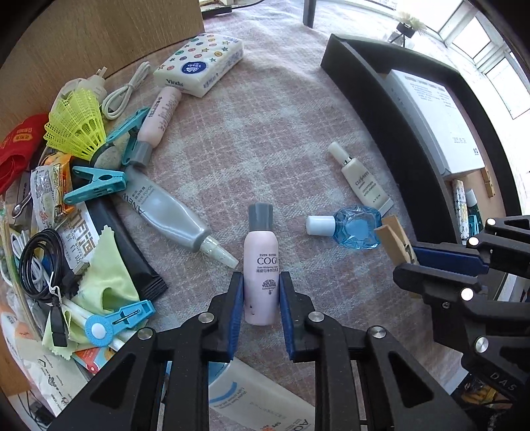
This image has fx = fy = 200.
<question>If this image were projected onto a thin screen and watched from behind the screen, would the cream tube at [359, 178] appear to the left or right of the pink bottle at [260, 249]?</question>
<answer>left</answer>
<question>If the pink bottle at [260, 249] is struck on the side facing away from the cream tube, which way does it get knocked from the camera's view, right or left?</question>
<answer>right</answer>
